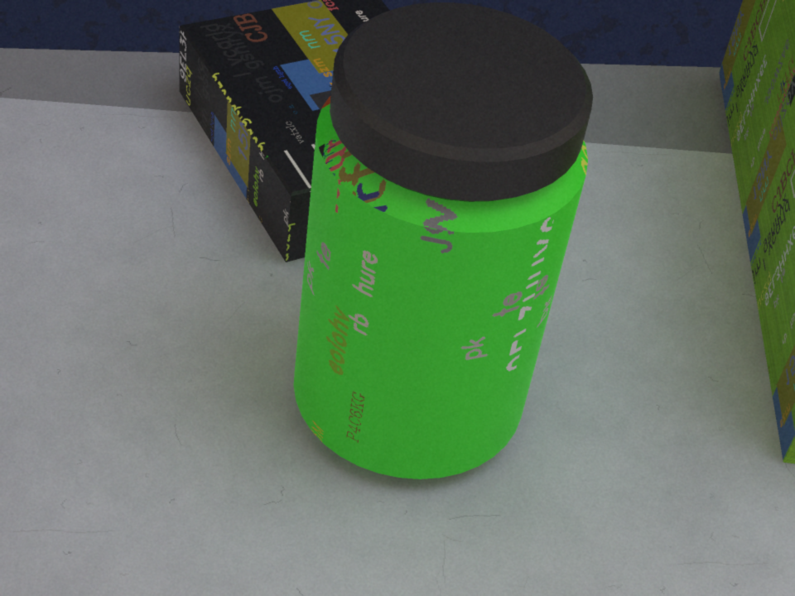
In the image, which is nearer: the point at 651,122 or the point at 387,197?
the point at 387,197

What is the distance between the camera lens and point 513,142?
30.3cm

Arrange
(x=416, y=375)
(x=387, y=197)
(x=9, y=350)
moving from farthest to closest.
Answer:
(x=9, y=350), (x=416, y=375), (x=387, y=197)

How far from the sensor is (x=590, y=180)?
1.573 feet

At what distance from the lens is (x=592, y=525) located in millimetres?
376

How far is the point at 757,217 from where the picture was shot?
17.94 inches

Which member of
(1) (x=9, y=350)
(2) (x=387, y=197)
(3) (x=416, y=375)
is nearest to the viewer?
(2) (x=387, y=197)

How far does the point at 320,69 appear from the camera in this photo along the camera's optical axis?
18.08 inches

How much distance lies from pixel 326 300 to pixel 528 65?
2.95 inches

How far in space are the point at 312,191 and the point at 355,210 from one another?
0.02m

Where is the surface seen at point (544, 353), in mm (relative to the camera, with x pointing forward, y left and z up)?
(419, -44, -17)

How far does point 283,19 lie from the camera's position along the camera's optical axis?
47.7 centimetres

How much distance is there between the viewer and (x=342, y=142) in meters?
0.32

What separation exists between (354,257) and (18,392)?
116 mm

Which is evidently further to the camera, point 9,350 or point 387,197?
point 9,350

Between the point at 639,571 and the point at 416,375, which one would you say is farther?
the point at 639,571

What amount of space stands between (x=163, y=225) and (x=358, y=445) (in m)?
0.11

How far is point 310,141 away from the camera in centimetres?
43.2

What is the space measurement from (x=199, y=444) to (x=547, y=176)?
0.13 metres

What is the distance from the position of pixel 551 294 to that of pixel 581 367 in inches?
2.86

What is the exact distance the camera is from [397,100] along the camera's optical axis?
309 mm

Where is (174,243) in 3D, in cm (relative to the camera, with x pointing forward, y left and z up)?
(43.4, 6.9, 1.7)

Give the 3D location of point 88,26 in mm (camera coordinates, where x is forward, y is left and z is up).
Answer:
(781, 171, 151)
